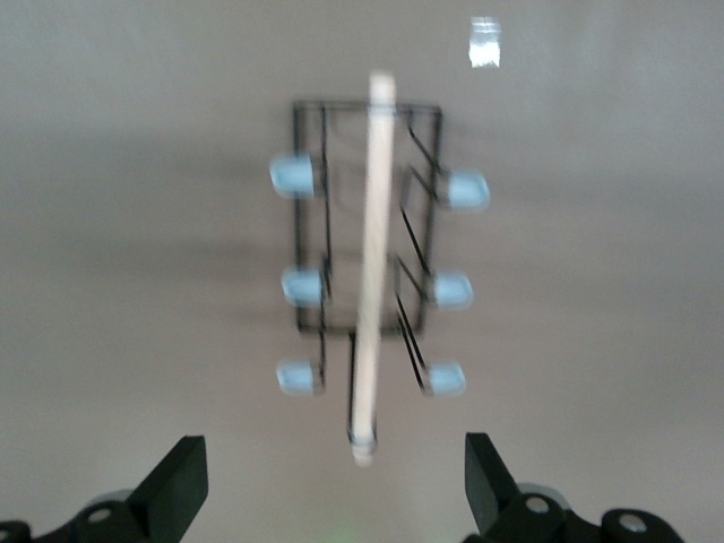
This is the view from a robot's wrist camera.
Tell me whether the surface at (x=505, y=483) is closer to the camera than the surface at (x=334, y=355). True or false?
true
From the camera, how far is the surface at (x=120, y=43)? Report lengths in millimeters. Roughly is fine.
The depth of the surface at (x=120, y=43) is 365 mm.
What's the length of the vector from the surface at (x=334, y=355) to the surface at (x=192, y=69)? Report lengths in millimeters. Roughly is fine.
The real-world distance between the surface at (x=334, y=355) and the surface at (x=192, y=69) is approximately 307 mm.
